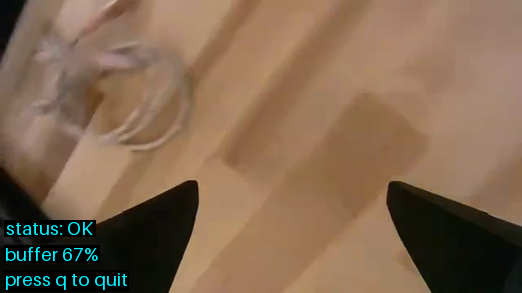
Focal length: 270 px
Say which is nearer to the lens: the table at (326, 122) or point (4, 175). The table at (326, 122)
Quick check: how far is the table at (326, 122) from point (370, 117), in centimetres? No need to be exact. Roughly 2 cm
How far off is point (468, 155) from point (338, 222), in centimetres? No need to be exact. Roughly 7 cm
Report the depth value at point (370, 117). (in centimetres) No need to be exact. Roughly 14 cm
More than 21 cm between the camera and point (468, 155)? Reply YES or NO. NO
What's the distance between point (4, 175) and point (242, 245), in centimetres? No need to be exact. Roughly 22 cm
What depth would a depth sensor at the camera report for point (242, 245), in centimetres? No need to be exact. Roughly 16 cm
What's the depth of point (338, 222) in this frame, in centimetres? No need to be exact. Roughly 15 cm
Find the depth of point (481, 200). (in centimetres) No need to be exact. Roughly 13 cm
